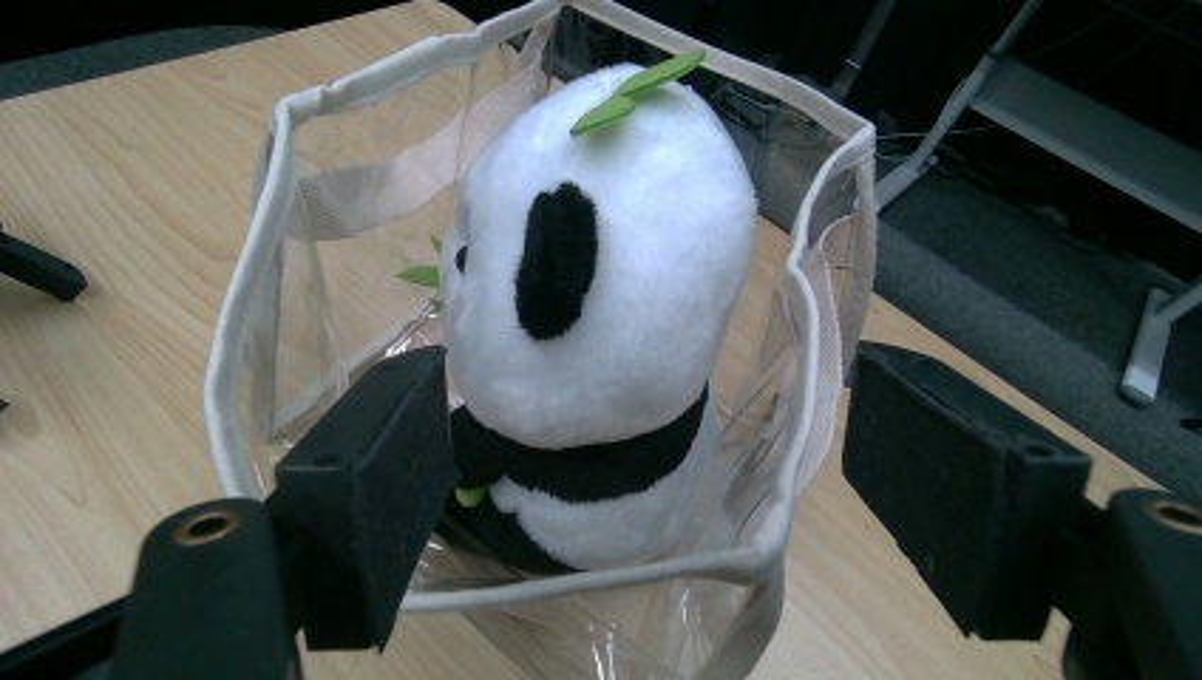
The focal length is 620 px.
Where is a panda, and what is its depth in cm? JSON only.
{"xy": [599, 239], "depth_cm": 16.3}
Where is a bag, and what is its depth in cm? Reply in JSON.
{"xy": [378, 134], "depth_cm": 23.1}
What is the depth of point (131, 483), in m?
0.295
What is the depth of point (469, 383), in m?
0.195
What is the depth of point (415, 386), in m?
0.082
